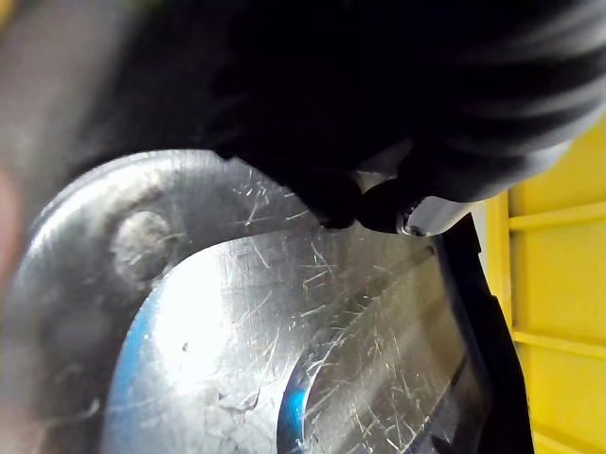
* **point (158, 346) to point (48, 322) straight line (m):** 0.024
* **point (303, 355) camera range (m):** 0.099
* **Euclidean point (347, 277)–point (303, 355) (m):** 0.034
